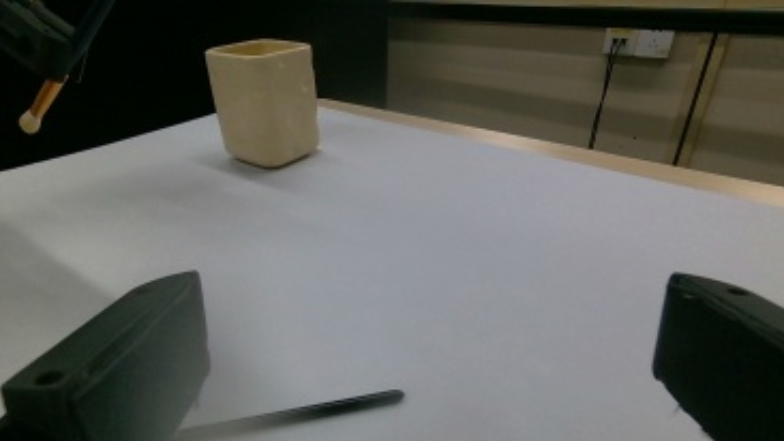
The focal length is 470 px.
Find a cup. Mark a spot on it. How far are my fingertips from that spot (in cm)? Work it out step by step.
Where the fingertips would meet: at (423, 283), depth: about 11.2 cm
Cup: at (260, 69), depth: about 41.9 cm
Forward = object depth - fingertip depth = 41.9 - 11.2 = 30.7 cm
Right of the fingertips: about -12.3 cm
Down from the fingertips: about -17.5 cm
Straight-line distance = sqrt(forward^2 + right^2 + down^2) = sqrt(30.7^2 + (-12.3)^2 + (-17.5)^2) = 37.4 cm
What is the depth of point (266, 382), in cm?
23.9
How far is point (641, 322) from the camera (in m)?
0.265
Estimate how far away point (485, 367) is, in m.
0.241
